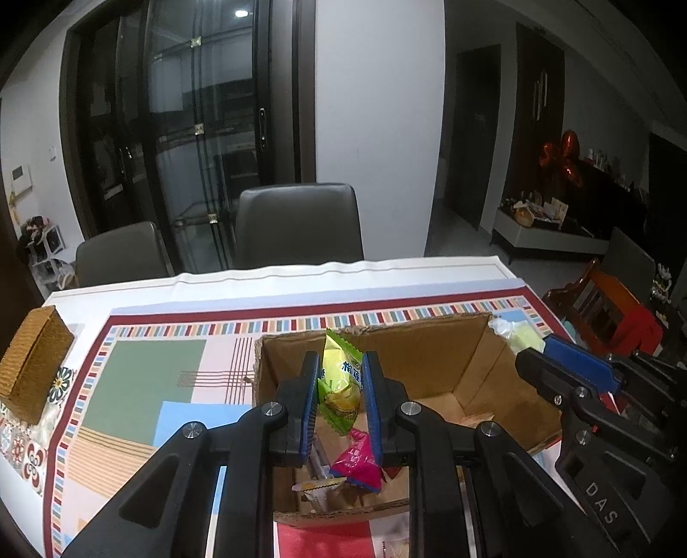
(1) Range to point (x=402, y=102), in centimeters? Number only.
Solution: 93.1
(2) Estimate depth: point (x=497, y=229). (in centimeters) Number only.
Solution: 210.2
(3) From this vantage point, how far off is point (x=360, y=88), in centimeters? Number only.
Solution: 88.3
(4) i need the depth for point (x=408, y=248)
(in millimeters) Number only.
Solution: 1417
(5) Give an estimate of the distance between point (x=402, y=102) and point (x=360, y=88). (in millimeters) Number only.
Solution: 200
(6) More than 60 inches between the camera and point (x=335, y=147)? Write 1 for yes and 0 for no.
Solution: 0
